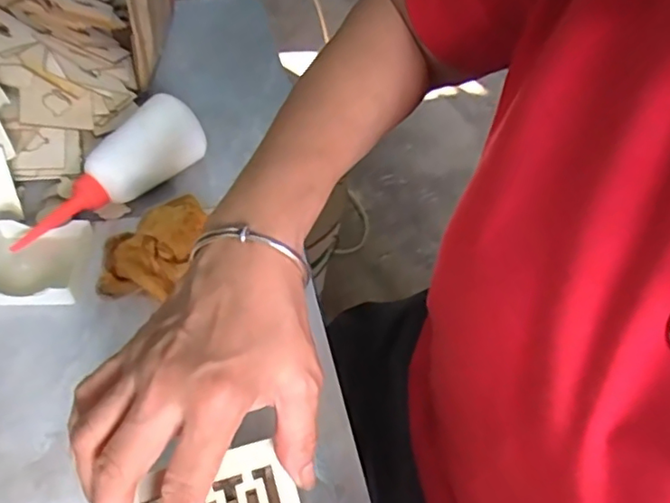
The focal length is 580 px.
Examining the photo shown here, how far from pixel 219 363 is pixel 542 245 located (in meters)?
0.138

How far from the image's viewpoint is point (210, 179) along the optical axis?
536mm

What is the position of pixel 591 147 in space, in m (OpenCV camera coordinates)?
(0.095, -0.038, 0.217)

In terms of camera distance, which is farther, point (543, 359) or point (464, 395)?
point (464, 395)

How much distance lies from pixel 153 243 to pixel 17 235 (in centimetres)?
13.2

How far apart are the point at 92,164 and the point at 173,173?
0.228ft

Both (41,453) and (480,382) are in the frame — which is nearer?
(480,382)

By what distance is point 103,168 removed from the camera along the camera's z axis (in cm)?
47.2

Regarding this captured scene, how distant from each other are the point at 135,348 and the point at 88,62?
38.6cm

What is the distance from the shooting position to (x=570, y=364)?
21.2 cm

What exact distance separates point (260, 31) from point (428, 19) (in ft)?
1.408

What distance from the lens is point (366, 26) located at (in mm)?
337

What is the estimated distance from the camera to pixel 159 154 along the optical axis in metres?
0.492

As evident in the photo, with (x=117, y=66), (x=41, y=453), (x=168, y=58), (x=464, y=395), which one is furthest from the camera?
(x=168, y=58)

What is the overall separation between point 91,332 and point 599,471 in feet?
1.119

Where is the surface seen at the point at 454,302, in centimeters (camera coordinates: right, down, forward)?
(5.5, 2.4, 27.0)

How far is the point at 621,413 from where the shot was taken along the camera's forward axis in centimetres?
19.9

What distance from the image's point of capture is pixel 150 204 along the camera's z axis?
508 mm

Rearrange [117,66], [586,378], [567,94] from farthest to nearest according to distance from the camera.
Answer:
[117,66] → [567,94] → [586,378]

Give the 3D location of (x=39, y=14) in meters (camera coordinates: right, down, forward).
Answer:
(-0.291, -0.232, 0.562)

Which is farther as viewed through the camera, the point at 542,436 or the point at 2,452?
the point at 2,452

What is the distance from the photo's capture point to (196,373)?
235mm

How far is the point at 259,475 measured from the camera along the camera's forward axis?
27.8 centimetres
